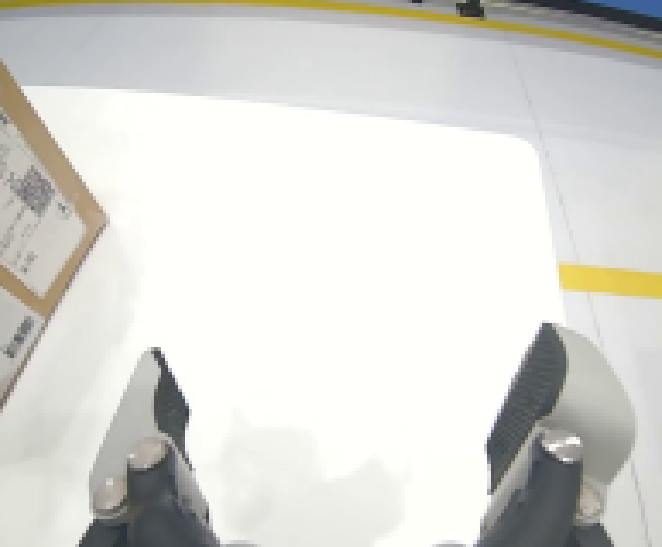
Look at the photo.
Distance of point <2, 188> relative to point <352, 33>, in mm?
1965 mm

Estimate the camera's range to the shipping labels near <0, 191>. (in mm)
258 mm

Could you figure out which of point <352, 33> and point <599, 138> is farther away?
point <352, 33>

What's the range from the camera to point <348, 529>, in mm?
224 mm

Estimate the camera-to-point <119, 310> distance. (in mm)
312 mm

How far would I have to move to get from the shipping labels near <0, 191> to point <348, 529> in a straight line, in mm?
323 mm

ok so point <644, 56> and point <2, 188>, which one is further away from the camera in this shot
point <644, 56>

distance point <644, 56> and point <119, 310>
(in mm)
2729 mm

